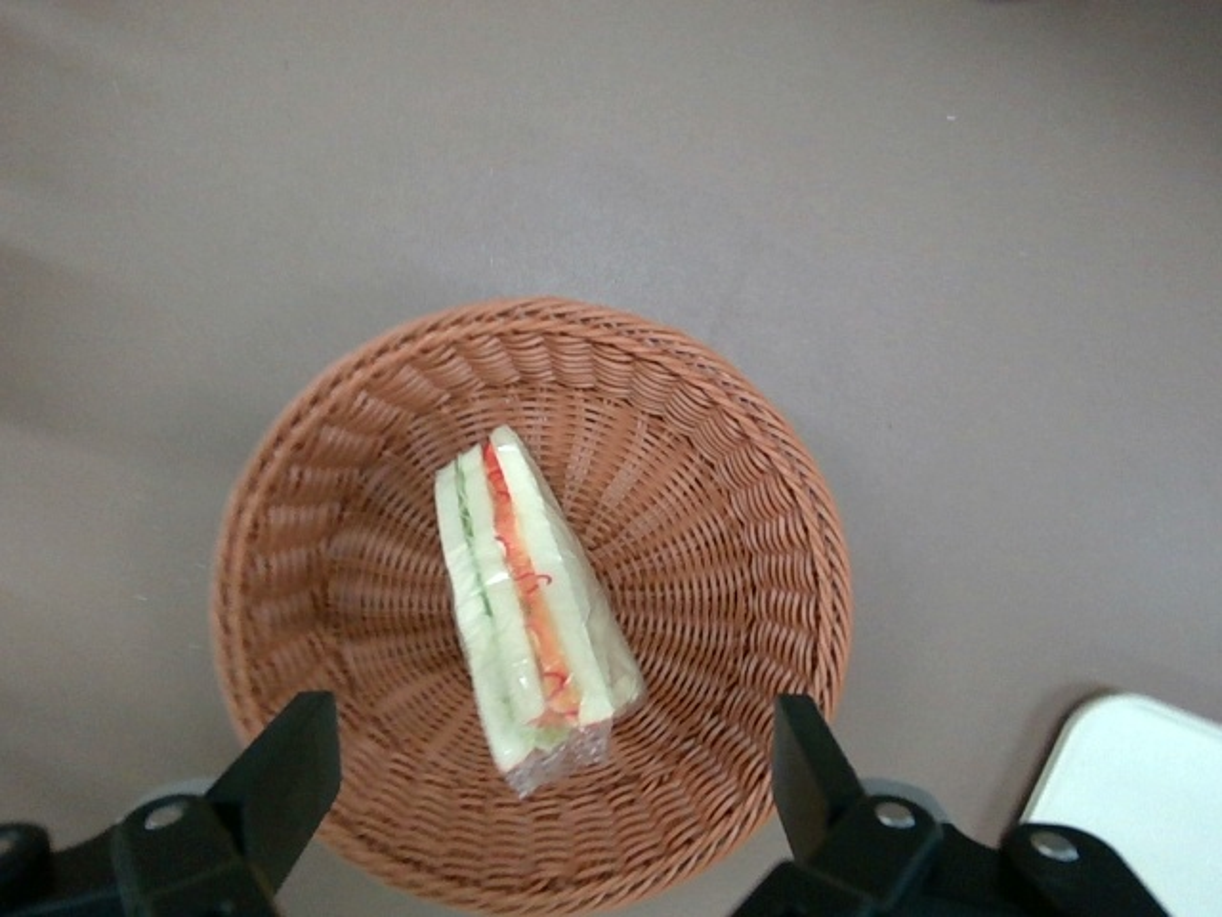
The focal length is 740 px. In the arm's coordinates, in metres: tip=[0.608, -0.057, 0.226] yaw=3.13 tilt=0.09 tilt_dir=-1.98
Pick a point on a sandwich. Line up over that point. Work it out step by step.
Sandwich: at (526, 612)
Where the gripper would land: (572, 570)
Offset right in the image ≈ -0.018 m
Offset up in the image ≈ -0.014 m
Image right, in the arm's axes = (cos(yaw), sin(yaw)) = (cos(3.13), sin(3.13)) = (-1.000, 0.012)
Image up, in the arm's axes = (-sin(yaw), cos(yaw)) = (-0.012, -1.000)
Move = offset right × image right + offset up × image up = -0.018 × (-1.000, 0.012) + (-0.014) × (-0.012, -1.000) = (0.018, 0.014) m
Goal = tip + move = (0.608, -0.057) + (0.018, 0.014) = (0.626, -0.043) m
Distance to move = √(0.018² + 0.014²) = 0.023 m
Lined up before the move (within 0.02 m)? 0.023 ≥ 0.02, so no
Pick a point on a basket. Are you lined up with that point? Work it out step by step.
Basket: at (745, 497)
Where the gripper would land: (572, 570)
Offset right in the image ≈ 0.086 m
Offset up in the image ≈ 0.020 m
Image right, in the arm's axes = (cos(yaw), sin(yaw)) = (cos(3.13), sin(3.13)) = (-1.000, 0.012)
Image up, in the arm's axes = (-sin(yaw), cos(yaw)) = (-0.012, -1.000)
Move = offset right × image right + offset up × image up = 0.086 × (-1.000, 0.012) + 0.020 × (-0.012, -1.000) = (-0.086, -0.019) m
Goal = tip + move = (0.608, -0.057) + (-0.086, -0.019) = (0.522, -0.076) m
Distance to move = √((-0.086)² + (-0.019)²) = 0.088 m
Lined up (within 0.02 m)? 0.088 ≥ 0.02, so no
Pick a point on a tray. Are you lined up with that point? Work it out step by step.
Tray: at (1137, 784)
Where the gripper would land: (572, 570)
Offset right in the image ≈ 0.313 m
Offset up in the image ≈ -0.150 m
Image right, in the arm's axes = (cos(yaw), sin(yaw)) = (cos(3.13), sin(3.13)) = (-1.000, 0.012)
Image up, in the arm's axes = (-sin(yaw), cos(yaw)) = (-0.012, -1.000)
Move = offset right × image right + offset up × image up = 0.313 × (-1.000, 0.012) + (-0.150) × (-0.012, -1.000) = (-0.311, 0.154) m
Goal = tip + move = (0.608, -0.057) + (-0.311, 0.154) = (0.297, 0.097) m
Distance to move = √((-0.311)² + 0.154²) = 0.347 m
Lined up (within 0.02 m)? 0.347 ≥ 0.02, so no
